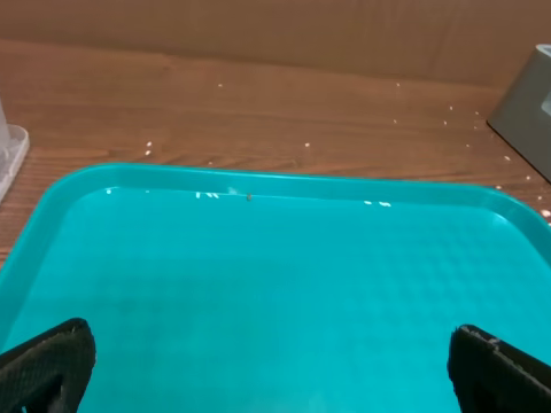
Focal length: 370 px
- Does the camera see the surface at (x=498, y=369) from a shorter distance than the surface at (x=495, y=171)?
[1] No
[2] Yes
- 2
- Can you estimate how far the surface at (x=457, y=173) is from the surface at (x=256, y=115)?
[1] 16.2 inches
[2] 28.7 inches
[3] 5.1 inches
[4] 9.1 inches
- 4
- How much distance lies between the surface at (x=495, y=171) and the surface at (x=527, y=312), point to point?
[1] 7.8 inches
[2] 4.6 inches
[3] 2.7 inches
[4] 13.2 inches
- 1
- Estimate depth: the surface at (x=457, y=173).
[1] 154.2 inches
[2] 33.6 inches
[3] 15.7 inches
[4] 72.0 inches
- 3
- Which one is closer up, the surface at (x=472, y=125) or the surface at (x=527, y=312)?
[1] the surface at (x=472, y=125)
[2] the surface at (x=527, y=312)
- 2
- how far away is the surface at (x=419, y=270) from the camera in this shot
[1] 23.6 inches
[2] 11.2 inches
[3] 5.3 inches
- 2
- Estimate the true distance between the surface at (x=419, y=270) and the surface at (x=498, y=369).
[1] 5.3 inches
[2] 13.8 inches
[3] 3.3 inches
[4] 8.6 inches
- 4
